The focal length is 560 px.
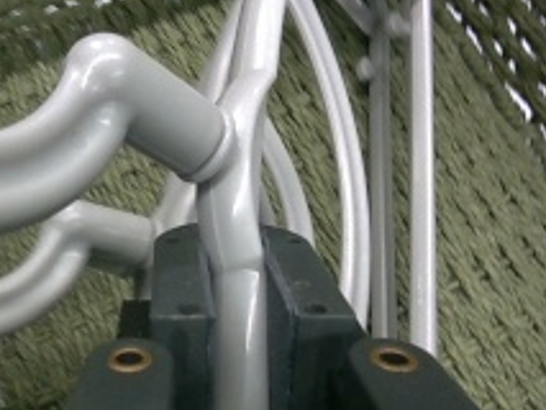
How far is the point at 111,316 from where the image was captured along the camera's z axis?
0.682 feet

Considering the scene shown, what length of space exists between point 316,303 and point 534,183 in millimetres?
205

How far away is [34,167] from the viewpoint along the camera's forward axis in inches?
2.44

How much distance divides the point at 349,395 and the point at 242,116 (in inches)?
1.89

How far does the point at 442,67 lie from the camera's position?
276 millimetres

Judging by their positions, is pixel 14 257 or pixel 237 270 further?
pixel 14 257

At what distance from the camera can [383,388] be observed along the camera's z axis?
0.07 metres

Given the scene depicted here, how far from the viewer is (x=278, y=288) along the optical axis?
0.09 metres

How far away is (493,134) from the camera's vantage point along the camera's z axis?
0.27 meters

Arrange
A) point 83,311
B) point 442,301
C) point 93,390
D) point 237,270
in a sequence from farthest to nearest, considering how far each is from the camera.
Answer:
point 442,301 → point 83,311 → point 237,270 → point 93,390

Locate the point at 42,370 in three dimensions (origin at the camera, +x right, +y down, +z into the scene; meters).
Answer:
(-0.087, 0.062, 0.196)

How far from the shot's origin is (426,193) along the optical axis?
0.22 meters

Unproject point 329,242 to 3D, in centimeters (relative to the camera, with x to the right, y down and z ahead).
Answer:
(2.2, 1.5, 23.4)

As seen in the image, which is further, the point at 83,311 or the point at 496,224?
the point at 496,224

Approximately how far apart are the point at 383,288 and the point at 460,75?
113 mm

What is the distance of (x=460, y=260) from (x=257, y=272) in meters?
0.17

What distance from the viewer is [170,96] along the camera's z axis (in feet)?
0.25

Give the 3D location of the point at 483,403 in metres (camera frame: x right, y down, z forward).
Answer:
(0.077, 0.074, 0.218)

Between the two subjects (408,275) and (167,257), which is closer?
(167,257)

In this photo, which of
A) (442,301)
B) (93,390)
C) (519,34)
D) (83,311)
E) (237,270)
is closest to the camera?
(93,390)

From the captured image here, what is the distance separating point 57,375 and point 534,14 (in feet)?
0.77

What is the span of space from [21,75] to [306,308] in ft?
0.71

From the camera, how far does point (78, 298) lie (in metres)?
0.21
